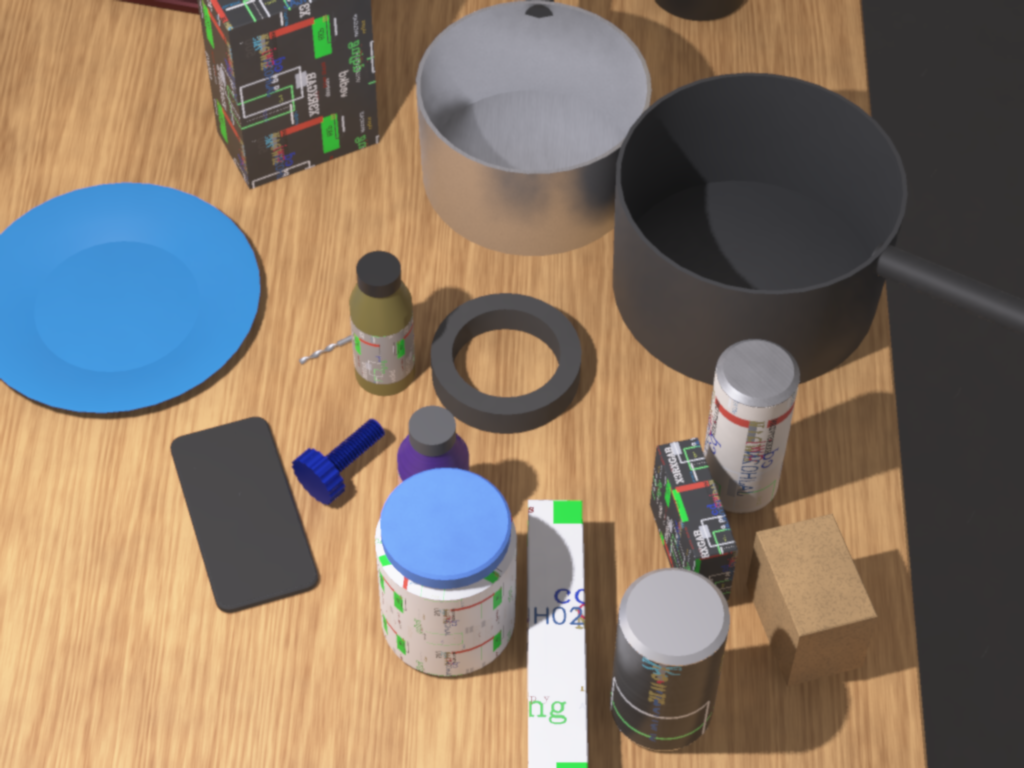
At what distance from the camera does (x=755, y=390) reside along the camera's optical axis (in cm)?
136.2

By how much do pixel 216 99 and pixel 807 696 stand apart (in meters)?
0.624

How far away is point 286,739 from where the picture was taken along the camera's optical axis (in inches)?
53.79

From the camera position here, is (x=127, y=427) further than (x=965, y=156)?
No

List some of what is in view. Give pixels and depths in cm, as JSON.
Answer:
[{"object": "box", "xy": [692, 514], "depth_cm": 137.9}, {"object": "plate", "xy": [121, 296], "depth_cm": 156.3}]

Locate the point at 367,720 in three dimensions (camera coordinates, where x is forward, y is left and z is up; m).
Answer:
(1.374, 0.092, -0.213)

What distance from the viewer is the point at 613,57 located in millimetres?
1618

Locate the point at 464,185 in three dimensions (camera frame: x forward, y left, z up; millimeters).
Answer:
(1551, 34, 142)

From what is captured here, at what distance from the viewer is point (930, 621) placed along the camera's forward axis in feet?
7.784

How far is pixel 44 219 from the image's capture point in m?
1.589

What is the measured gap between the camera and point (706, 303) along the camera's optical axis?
145.4 cm

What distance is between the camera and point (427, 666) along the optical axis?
1.380 m

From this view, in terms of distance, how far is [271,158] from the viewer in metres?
1.611

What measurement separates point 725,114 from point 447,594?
1.514ft

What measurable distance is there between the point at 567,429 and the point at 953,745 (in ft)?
3.140

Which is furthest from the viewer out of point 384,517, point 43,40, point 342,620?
point 43,40

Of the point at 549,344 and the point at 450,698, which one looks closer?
the point at 450,698

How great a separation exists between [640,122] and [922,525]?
1055 mm
